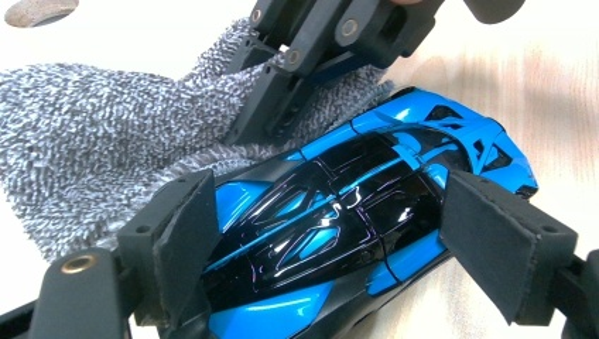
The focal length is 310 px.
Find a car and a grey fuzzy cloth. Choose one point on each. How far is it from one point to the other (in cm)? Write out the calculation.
Car: at (329, 211), depth ~ 9.9 cm
Grey fuzzy cloth: at (109, 130), depth ~ 9.9 cm
Difference in the image plane ~ 7.6 cm
Depth difference = 9.9 - 9.9 = 0.0 cm
Straight-line distance = sqrt(difference in the image plane**2 + depth difference**2) = sqrt(7.6**2 + 0.0**2) = 7.6 cm
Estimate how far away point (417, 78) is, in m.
0.18
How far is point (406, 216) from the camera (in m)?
0.10
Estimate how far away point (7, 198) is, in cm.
9.3
